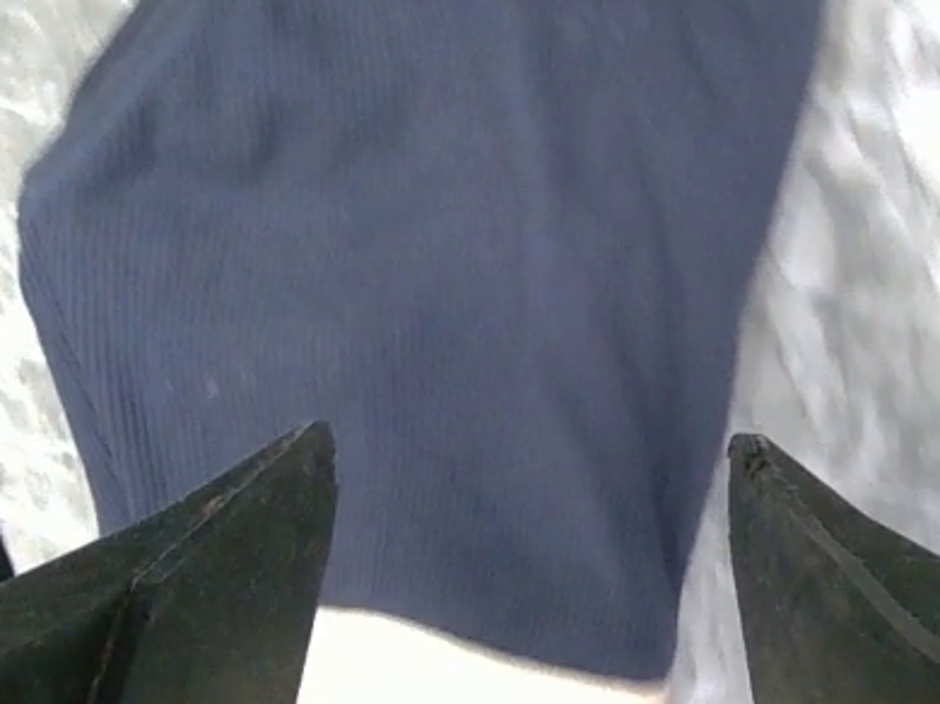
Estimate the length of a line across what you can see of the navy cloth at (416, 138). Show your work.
True size ~ 13.7 cm
Edge pixels: (95, 62), (768, 222)
Size in pixels = sqrt((768 - 95)**2 + (222 - 62)**2) = 692 px
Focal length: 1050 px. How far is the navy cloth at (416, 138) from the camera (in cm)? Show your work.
Depth = focal length * true size / size in pixels = 1050 * 13.7 / 692 = 20.8 cm
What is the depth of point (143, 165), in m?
0.20
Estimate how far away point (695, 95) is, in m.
0.19
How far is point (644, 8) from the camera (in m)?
0.19
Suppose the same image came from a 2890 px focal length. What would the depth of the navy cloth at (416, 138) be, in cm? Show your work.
Depth = focal length * true size / size in pixels = 2890 * 13.7 / 692 = 57.2 cm
